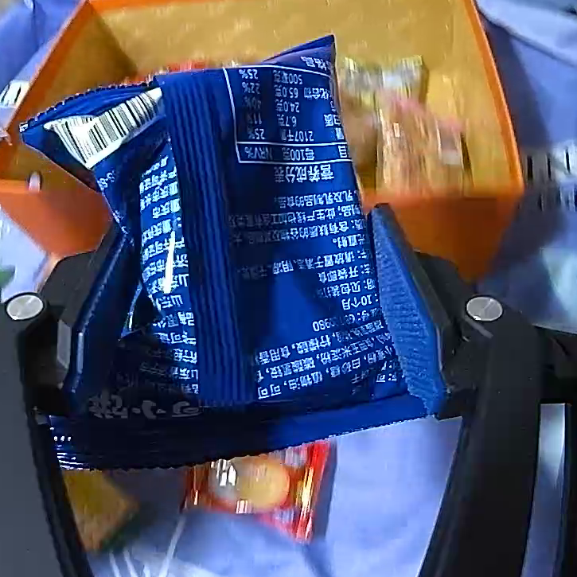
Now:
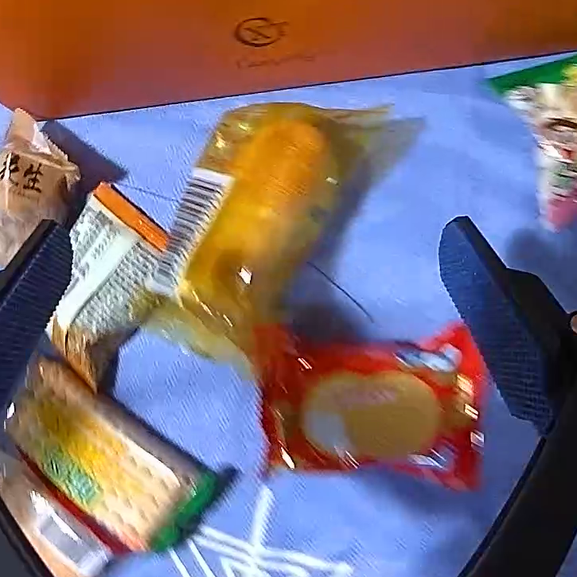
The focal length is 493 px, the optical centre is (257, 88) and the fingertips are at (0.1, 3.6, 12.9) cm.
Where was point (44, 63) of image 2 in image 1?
[80, 236]
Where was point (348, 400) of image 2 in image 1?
[239, 468]
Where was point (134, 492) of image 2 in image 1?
[96, 509]
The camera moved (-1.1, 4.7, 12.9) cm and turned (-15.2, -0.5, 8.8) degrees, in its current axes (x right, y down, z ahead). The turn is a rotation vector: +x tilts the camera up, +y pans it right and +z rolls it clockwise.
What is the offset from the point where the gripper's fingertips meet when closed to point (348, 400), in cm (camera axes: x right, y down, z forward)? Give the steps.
In image 1: (239, 468)
Lens distortion: too large to triangulate
Depth by eye ≈ 13.8 cm
Right of the camera ≈ 3.0 cm
Down from the camera ≈ 10.4 cm
Offset = (right, down, depth) - fingertips = (3.0, 10.4, 13.8) - (0.1, 3.6, 12.9) = (2.9, 6.8, 0.9) cm
If I closed now, would that point be between the fingertips? no
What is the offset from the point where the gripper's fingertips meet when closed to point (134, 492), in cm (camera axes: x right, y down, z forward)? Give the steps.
In image 1: (96, 509)
Lens distortion: too large to triangulate
Depth by eye ≈ 14.0 cm
Right of the camera ≈ -4.8 cm
Down from the camera ≈ 15.9 cm
Offset = (right, down, depth) - fingertips = (-4.8, 15.9, 14.0) - (0.1, 3.6, 12.9) = (-4.9, 12.3, 1.1) cm
If I closed now, would that point be between the fingertips? no
